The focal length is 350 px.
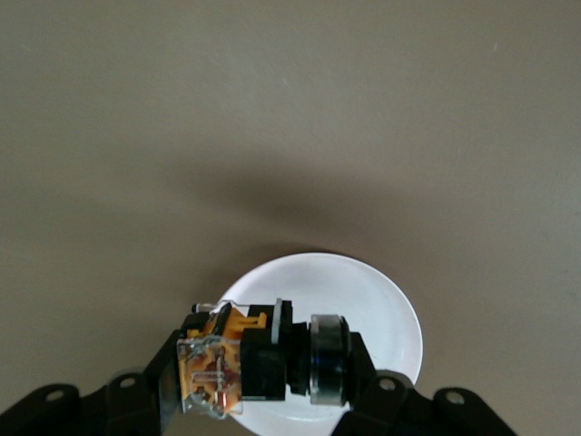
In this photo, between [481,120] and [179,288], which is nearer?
[481,120]

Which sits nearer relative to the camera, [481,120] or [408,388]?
[408,388]

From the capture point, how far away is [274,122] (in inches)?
10.59

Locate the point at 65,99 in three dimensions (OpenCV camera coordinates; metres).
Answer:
(-0.172, -0.091, 0.264)

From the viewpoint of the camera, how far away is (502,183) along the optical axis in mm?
280

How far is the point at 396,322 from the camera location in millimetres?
301

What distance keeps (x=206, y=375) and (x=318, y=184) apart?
180 millimetres

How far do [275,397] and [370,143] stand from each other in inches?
7.90

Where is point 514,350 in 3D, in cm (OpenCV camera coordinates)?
(20.0, 11.8, 31.4)

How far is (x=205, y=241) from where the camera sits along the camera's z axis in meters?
0.290

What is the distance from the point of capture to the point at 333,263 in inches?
11.45

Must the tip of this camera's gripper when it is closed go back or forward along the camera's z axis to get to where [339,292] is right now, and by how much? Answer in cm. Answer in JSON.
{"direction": "forward", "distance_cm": 13.4}

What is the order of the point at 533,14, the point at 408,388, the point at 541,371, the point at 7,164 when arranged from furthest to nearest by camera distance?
1. the point at 541,371
2. the point at 7,164
3. the point at 533,14
4. the point at 408,388

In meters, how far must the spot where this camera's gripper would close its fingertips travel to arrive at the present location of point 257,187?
0.145

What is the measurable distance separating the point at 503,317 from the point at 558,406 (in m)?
0.111

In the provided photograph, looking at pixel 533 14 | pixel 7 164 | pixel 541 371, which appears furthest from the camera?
pixel 541 371

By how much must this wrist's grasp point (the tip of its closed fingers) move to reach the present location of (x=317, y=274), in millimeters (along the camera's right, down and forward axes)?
(31, -14, 130)

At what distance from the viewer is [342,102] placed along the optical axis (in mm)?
266

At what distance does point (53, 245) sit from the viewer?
290 millimetres

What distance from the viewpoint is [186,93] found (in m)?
0.264

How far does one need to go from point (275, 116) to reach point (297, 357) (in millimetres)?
188

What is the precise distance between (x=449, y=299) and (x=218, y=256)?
202 mm

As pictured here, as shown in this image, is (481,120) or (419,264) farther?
(419,264)

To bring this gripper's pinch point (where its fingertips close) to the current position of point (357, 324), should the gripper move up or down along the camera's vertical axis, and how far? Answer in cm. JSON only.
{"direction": "down", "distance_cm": 3.2}

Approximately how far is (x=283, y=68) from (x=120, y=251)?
19.7cm

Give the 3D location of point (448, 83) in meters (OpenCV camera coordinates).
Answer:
(0.118, -0.103, 0.263)

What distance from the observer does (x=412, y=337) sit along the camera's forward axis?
0.296m
